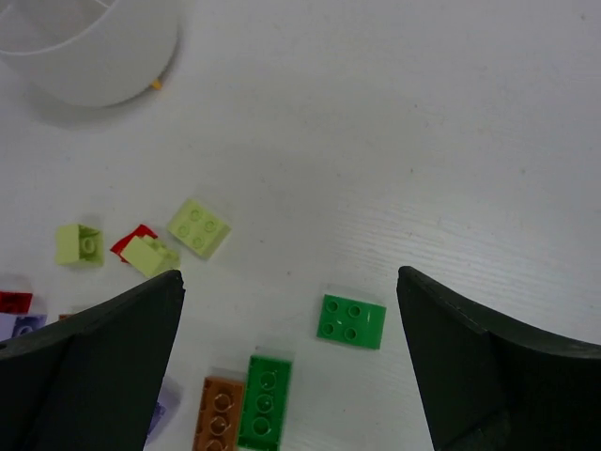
**The length of the green lego near <349, 321> is what? Give it in centimetres. Format: JSON**
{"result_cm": 4.6}

**distance camera the green lego near <349, 321>
Give it in centimetres. Format: JSON**
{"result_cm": 26.8}

**Determine whether the green lego near <349, 321> is wider than 2 cm. Format: JSON**
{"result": true}

**Estimate depth: the orange-brown brick near <220, 412>. Give it in centimetres. Format: JSON**
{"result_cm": 27.2}

